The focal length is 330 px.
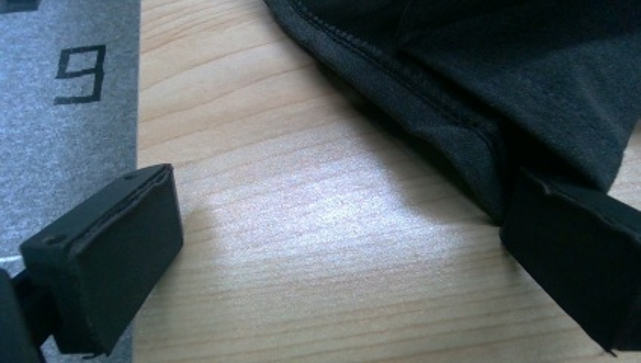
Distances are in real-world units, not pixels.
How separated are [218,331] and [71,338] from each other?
0.04 meters

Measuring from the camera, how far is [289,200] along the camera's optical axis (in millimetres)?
105

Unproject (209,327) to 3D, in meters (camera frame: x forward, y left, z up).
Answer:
(0.091, 0.031, -0.041)

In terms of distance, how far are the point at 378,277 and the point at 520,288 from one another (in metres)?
0.04

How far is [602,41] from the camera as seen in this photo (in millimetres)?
86

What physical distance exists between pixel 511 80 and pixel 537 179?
2.6 centimetres

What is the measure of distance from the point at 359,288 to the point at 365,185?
3.2 cm

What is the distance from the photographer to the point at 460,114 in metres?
0.09

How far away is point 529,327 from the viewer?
91 mm

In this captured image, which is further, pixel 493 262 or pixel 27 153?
pixel 27 153

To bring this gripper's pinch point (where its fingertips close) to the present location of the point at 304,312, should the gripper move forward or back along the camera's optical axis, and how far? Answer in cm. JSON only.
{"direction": "back", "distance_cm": 1.9}

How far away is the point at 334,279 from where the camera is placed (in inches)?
3.78

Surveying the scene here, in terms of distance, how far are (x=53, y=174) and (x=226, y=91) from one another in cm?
90.9

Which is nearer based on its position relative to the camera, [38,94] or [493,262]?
[493,262]

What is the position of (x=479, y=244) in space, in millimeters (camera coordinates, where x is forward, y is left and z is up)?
(100, -49, -19)

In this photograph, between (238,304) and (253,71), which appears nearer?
(238,304)

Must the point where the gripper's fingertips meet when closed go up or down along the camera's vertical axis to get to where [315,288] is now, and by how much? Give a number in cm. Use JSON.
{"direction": "down", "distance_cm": 2.9}

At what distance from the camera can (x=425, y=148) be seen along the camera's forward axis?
0.366ft

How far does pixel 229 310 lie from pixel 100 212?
0.04 metres

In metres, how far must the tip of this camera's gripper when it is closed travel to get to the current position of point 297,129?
0.03

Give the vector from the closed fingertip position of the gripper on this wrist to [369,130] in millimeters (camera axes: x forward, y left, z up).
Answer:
(3, -7, 20)

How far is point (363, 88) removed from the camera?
9.7 centimetres

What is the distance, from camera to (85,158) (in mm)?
803

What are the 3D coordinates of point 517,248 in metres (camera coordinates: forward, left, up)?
(0.081, -0.049, -0.017)

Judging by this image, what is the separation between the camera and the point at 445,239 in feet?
0.33

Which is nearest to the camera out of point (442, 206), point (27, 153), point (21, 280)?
point (21, 280)

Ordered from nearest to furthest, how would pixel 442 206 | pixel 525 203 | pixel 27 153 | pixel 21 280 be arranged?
pixel 21 280, pixel 525 203, pixel 442 206, pixel 27 153
